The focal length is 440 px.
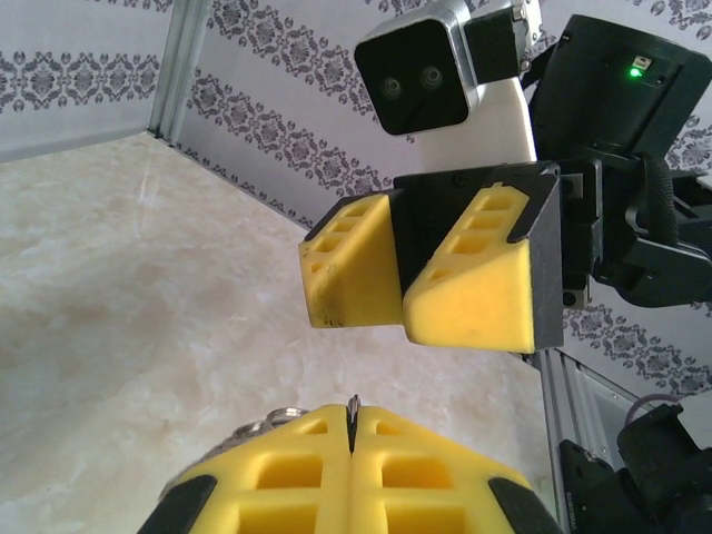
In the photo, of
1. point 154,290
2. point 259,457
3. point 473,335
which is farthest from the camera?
point 154,290

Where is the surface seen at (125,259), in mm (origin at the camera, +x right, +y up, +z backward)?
(-232, 11, -451)

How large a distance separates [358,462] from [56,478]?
0.979 feet

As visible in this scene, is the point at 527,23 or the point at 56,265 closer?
the point at 527,23

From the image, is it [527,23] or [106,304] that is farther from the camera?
[106,304]

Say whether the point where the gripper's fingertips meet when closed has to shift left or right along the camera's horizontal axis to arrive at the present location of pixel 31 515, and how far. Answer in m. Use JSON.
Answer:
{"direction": "left", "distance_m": 0.189}

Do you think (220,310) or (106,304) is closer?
(106,304)

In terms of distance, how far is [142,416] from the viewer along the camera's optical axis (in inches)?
13.06

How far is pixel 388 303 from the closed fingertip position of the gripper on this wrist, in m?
0.092

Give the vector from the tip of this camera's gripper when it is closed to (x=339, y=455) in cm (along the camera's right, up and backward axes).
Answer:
(-0.2, 0.4, 2.3)

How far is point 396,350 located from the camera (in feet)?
1.735

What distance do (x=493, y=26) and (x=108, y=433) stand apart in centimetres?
34.1

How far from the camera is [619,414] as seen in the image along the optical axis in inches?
25.36

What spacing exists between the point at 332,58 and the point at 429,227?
532 mm

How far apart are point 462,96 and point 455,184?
3.4 cm

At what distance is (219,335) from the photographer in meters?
0.428

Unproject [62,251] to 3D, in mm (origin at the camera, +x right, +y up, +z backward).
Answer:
(-278, 18, -422)

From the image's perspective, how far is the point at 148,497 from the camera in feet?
0.952

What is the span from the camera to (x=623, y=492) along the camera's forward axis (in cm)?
40.9

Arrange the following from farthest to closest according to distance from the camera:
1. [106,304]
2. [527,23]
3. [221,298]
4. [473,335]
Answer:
1. [221,298]
2. [106,304]
3. [527,23]
4. [473,335]

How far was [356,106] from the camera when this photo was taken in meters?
0.655

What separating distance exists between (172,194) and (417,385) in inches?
15.72

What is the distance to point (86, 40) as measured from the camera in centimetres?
54.5

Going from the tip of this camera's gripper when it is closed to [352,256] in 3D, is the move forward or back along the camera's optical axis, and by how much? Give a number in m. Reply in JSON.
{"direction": "forward", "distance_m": 0.067}

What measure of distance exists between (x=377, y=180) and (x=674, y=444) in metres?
0.491

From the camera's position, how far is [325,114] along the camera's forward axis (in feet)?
2.211

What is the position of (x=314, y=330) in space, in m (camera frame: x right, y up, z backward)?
(-0.039, -0.068, -0.493)
